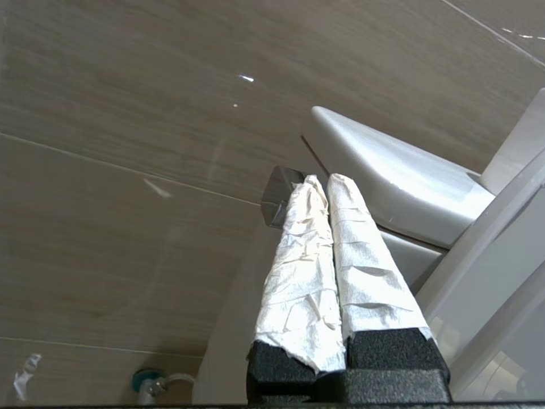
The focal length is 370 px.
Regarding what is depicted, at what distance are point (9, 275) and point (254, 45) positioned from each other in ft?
1.35

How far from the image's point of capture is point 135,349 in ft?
1.89

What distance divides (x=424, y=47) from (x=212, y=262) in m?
0.38

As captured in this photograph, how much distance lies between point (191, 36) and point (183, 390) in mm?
526

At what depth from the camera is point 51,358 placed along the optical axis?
1.827 ft

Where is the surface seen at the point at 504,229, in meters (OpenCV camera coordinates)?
(0.121, 0.013, 0.184)

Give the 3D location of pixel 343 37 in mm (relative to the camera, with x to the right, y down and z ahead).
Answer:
(78, -181, 398)

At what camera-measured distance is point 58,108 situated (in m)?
0.38

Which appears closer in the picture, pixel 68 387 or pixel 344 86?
pixel 344 86

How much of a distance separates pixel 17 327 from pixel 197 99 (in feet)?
1.33

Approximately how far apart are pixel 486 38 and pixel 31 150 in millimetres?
528

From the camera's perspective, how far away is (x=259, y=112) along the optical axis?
1.388ft

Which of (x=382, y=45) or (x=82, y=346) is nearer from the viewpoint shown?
(x=382, y=45)

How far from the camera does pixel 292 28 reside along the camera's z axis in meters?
0.38

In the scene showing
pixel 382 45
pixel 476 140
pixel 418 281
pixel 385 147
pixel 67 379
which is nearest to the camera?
pixel 418 281

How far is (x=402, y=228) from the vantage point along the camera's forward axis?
0.695 ft

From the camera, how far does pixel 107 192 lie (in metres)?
0.44

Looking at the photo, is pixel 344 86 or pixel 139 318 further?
pixel 139 318

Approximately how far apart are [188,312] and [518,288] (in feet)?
1.56

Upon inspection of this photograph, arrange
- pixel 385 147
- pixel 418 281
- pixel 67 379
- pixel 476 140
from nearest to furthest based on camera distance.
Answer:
pixel 418 281, pixel 385 147, pixel 476 140, pixel 67 379

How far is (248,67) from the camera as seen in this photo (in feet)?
1.30

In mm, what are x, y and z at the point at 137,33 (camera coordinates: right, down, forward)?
(-129, -164, 360)

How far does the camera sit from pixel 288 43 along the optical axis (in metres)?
0.39
